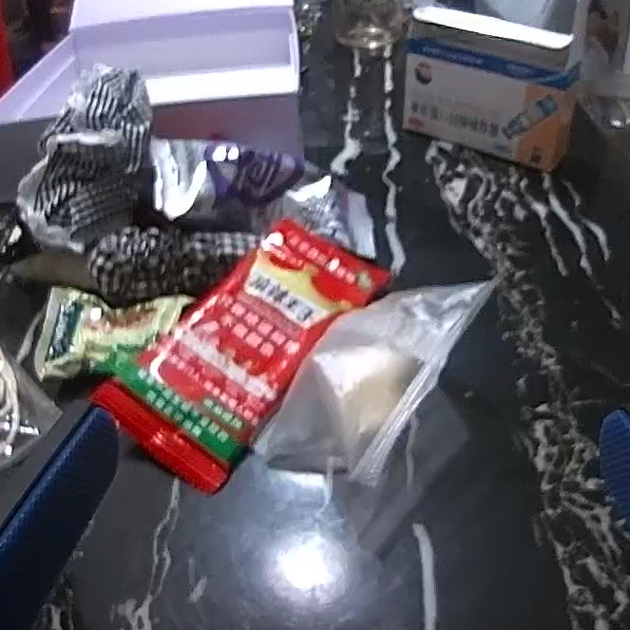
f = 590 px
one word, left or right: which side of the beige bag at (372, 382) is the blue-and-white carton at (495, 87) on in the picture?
Right
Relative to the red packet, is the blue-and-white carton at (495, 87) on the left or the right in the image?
Right
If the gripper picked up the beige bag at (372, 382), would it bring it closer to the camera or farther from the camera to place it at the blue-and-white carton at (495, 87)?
Farther
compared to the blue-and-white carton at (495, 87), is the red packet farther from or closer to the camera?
Closer
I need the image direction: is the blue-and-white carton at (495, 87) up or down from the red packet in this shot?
Up
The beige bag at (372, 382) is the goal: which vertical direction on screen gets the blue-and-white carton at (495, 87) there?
Down
